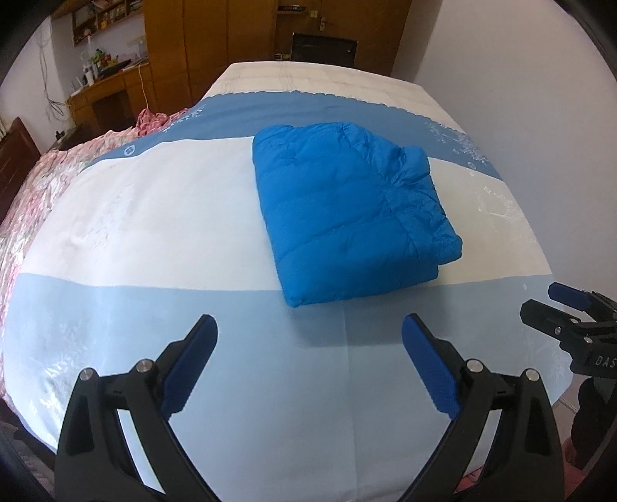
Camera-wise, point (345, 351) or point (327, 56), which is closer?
Point (345, 351)
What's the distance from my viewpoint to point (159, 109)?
1624 millimeters
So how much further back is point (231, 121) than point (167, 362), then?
371 millimeters
